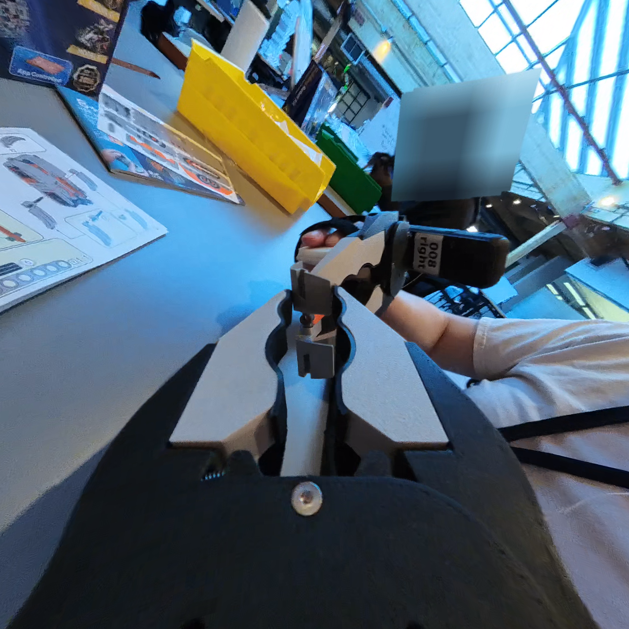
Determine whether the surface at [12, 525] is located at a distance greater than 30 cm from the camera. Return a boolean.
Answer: false
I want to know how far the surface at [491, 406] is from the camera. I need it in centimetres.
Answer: 33.6 cm, roughly.
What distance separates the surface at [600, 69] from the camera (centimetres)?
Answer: Estimated at 449.5 cm.
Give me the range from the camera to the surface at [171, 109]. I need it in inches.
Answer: Approximately 17.7 in.
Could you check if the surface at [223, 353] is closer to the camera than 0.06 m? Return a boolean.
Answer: false
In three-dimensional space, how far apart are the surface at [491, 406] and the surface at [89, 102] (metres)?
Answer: About 0.595 m, straight-line.
